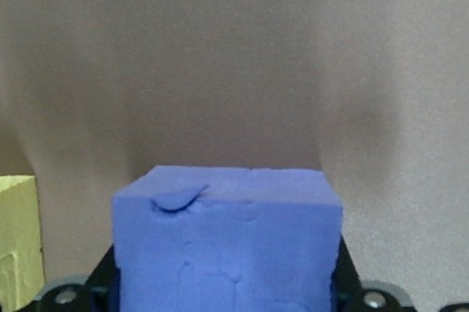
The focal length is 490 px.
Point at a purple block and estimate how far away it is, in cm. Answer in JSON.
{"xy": [226, 249], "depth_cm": 12.3}
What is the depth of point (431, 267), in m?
0.179
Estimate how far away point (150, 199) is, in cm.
12.4
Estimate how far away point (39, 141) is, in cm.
18.8
